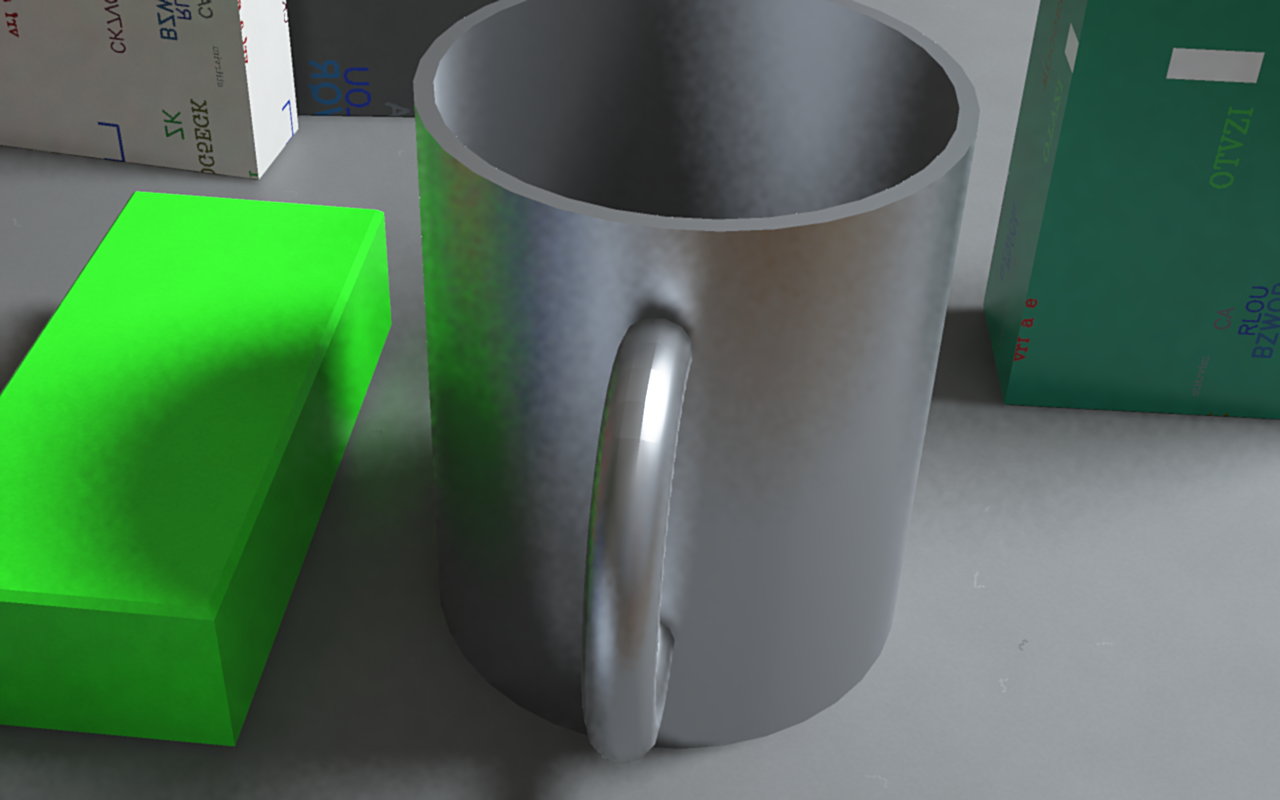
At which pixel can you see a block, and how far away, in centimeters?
(179, 459), 28.5 centimeters

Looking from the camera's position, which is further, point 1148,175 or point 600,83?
point 1148,175

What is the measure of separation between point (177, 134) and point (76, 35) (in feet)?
0.11

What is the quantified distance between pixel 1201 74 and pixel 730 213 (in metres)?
0.09

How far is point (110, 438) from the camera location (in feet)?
0.95

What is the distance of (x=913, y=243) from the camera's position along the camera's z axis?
0.23m

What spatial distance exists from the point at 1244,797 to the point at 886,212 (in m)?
0.12

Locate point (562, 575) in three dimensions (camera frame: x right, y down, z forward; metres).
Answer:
(-0.012, 0.027, 0.260)

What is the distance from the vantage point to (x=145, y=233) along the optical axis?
0.34m

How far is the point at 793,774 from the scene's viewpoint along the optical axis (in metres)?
0.27

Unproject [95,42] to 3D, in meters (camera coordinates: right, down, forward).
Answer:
(-0.132, -0.086, 0.406)

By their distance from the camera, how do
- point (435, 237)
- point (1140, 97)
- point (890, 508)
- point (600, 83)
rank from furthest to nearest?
1. point (1140, 97)
2. point (600, 83)
3. point (890, 508)
4. point (435, 237)

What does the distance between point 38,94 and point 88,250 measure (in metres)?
0.05

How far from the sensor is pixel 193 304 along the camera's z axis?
1.056 feet

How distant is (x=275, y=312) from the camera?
1.052 feet

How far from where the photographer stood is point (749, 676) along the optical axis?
0.27 m

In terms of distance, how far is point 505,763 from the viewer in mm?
274

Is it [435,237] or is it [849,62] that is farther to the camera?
[849,62]
